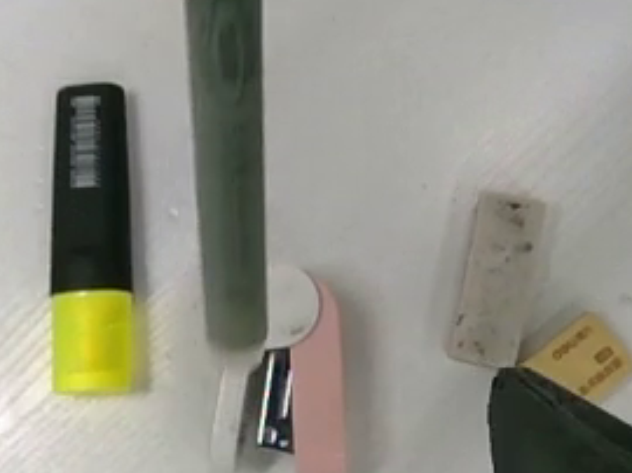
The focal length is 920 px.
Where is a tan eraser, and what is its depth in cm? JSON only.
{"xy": [581, 357], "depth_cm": 27.3}
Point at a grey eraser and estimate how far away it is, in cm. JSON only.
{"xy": [499, 282], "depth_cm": 28.1}
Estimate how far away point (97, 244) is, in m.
0.296
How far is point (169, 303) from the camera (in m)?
0.305
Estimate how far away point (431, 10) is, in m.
0.310
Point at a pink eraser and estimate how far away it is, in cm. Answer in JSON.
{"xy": [324, 387], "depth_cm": 27.1}
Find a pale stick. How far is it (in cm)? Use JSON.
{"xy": [232, 151], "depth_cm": 13.4}
